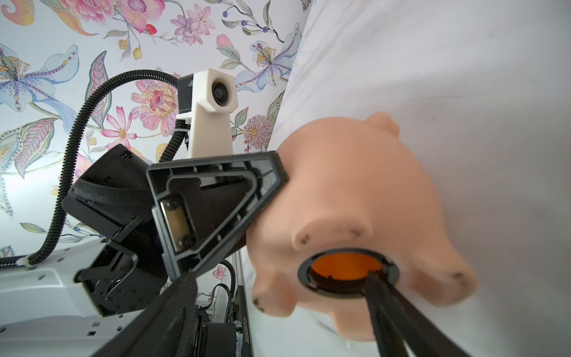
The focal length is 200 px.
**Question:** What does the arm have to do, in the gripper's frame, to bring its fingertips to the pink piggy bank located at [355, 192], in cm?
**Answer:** right: 2.9 cm, up: 4.8 cm, forward: 0.2 cm

